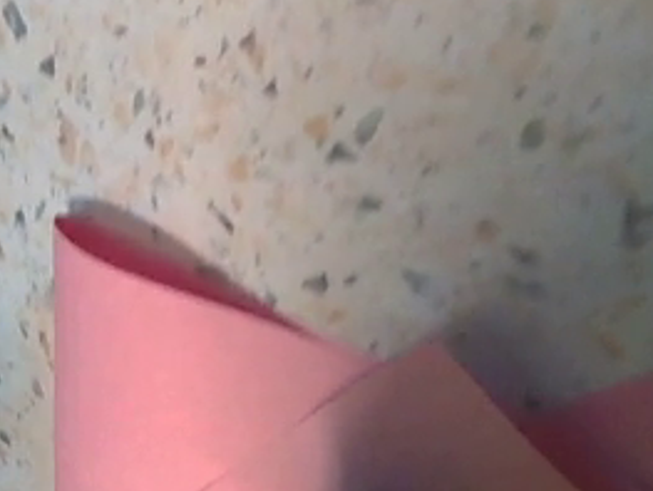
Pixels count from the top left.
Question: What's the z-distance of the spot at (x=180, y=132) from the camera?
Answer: 9.8 cm.

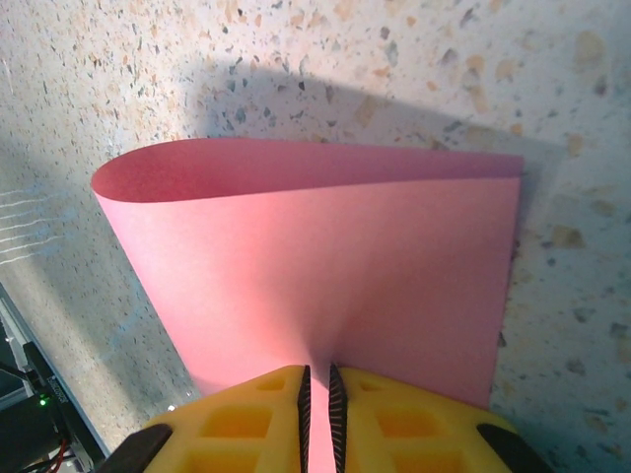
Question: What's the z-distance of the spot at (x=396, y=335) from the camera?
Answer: 7.5 cm.

